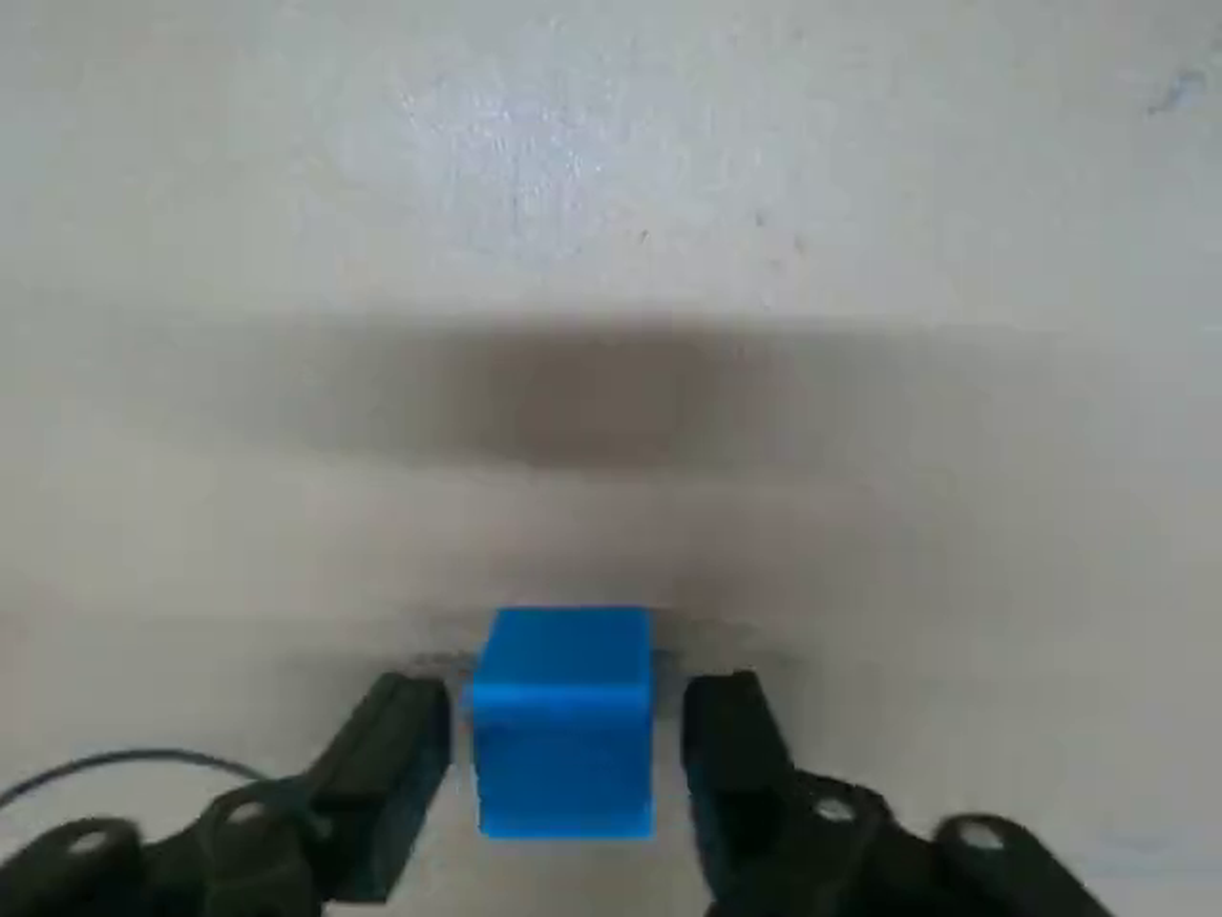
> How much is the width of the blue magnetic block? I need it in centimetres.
3.4 centimeters
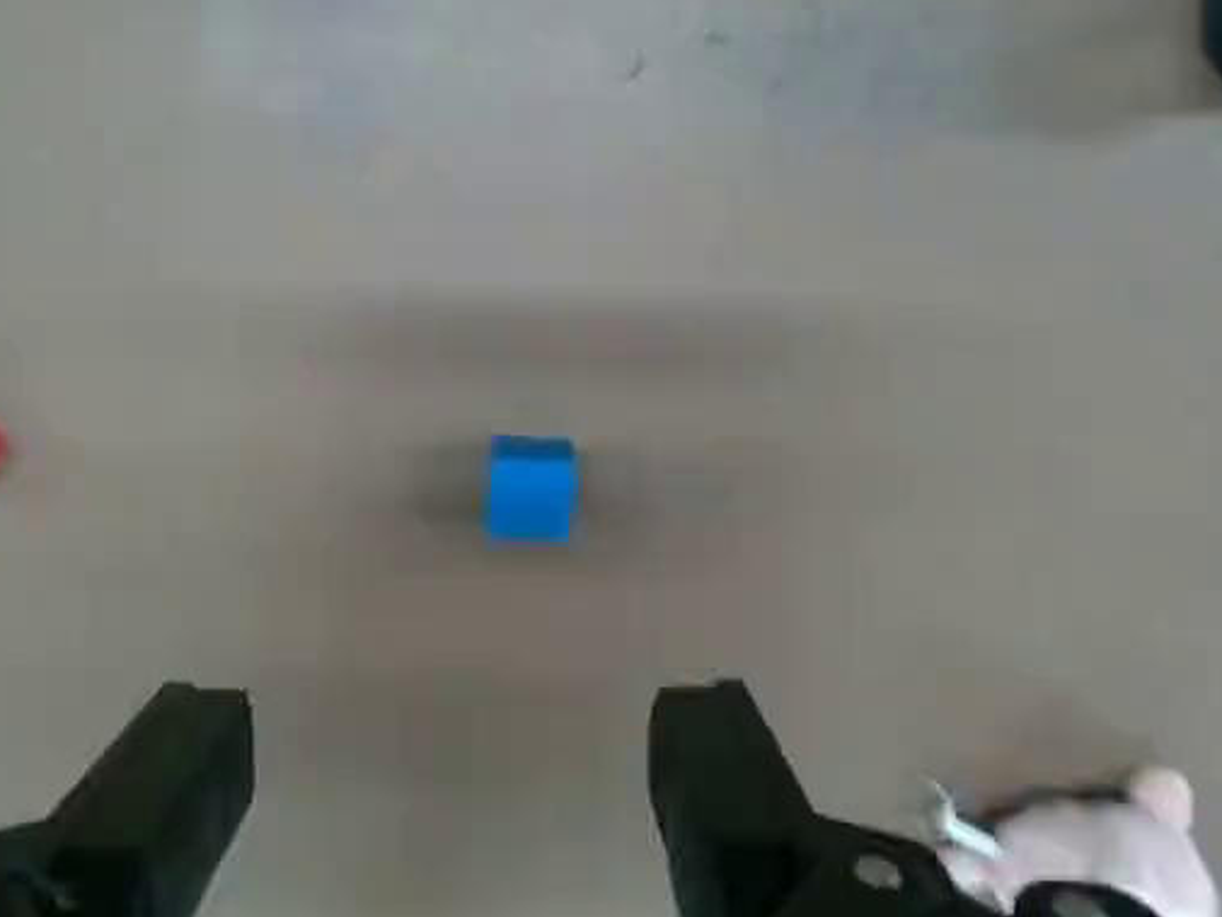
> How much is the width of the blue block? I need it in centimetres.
4.0 centimeters
